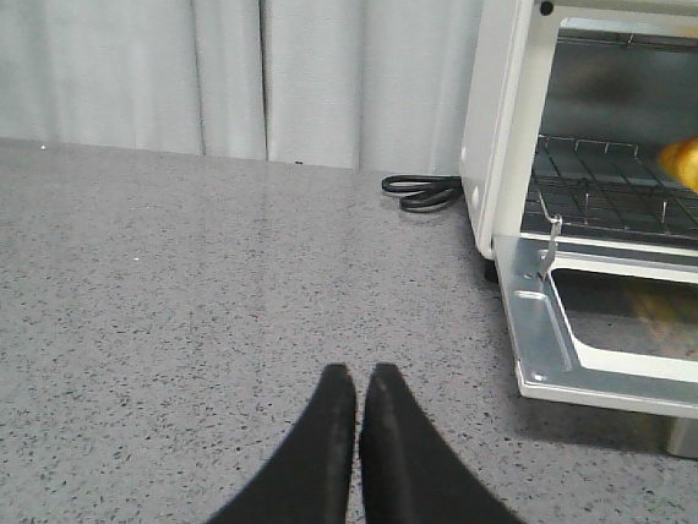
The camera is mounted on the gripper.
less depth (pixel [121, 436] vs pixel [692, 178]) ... pixel [121, 436]
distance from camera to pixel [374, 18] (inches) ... 24.2
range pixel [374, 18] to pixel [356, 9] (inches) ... 0.8
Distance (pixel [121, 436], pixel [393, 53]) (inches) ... 18.9
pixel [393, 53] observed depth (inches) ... 24.6
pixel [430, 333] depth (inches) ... 14.6
